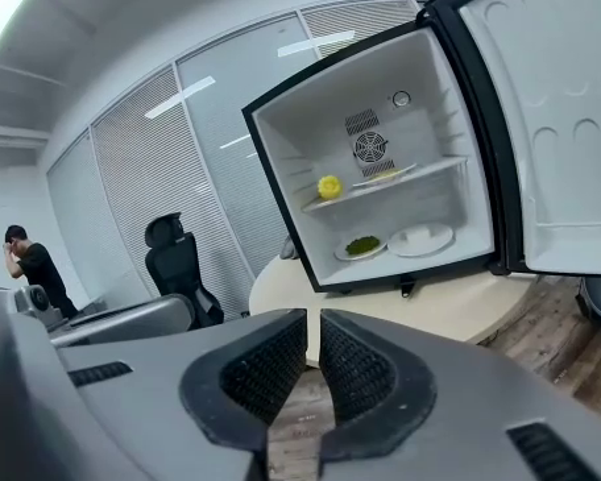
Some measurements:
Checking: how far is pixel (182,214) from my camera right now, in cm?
146.6 centimetres
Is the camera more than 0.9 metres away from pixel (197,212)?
yes
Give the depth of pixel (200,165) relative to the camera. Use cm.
134.9 centimetres
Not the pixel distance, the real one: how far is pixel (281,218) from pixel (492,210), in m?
1.284 metres
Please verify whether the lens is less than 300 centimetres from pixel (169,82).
yes
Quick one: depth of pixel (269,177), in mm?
406 millimetres
